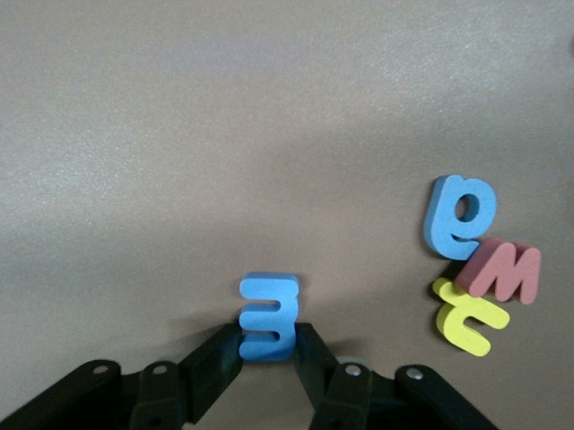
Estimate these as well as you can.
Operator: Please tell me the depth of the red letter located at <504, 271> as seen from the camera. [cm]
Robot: 13.5 centimeters
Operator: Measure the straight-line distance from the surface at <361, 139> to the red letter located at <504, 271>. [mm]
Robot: 77 millimeters
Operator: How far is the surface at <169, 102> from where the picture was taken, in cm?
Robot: 13.5 centimeters
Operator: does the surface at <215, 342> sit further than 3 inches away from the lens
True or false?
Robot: true
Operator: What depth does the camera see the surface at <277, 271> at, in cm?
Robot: 14.7 centimeters
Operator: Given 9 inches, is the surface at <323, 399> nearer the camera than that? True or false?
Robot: true
